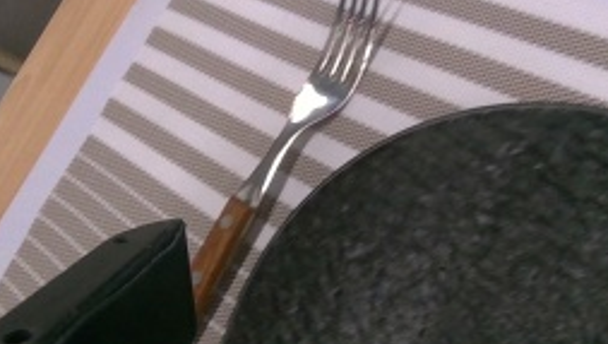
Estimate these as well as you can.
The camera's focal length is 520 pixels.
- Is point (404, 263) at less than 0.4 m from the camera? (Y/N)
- Y
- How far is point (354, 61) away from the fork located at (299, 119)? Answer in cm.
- roughly 3.5 cm
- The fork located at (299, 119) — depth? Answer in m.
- 0.235 m, roughly.
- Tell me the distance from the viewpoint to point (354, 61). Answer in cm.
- That's 23.2 cm.
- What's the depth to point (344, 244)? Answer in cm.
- 18.6 cm from the camera.
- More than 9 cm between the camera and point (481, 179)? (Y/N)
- Y
